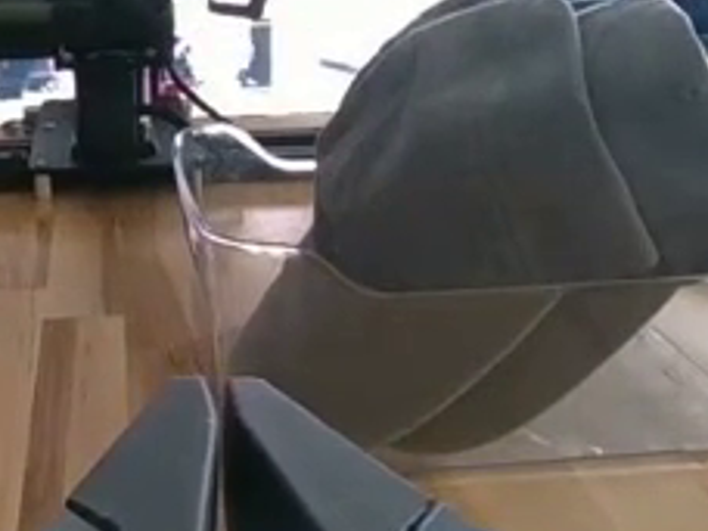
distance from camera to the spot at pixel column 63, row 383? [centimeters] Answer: Depth: 46.4 centimeters.
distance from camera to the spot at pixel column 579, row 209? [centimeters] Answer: Depth: 38.0 centimeters.
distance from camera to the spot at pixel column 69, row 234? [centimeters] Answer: Depth: 63.9 centimeters.
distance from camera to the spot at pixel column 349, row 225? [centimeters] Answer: Depth: 39.7 centimeters.
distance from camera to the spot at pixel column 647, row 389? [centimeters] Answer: Depth: 43.7 centimeters.
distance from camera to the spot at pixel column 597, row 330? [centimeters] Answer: Depth: 40.5 centimeters.
